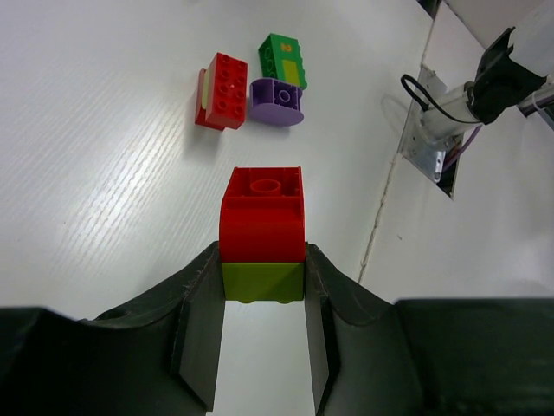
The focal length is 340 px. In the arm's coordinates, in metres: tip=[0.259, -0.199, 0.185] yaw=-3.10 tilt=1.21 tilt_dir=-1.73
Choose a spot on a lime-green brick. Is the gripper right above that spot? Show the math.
Lime-green brick: pixel (248, 282)
Where the gripper would land: (264, 250)
Offset right in the image: about -0.012 m
Offset up in the image: about -0.015 m
Image right, in the arm's axes = (cos(yaw), sin(yaw)) = (cos(-3.10), sin(-3.10)) = (-0.999, -0.042)
Image up, in the arm's axes = (-sin(yaw), cos(yaw)) = (0.042, -0.999)
Move = offset right * image right + offset up * image up = -0.012 * (-0.999, -0.042) + (-0.015) * (0.042, -0.999) = (0.011, 0.015) m
Target = tip + move = (0.259, -0.199) + (0.011, 0.015) = (0.270, -0.184) m
Distance to move = sqrt(0.011^2 + 0.015^2) = 0.019 m
Lined up (within 0.02 m)? 0.019 < 0.02, so yes
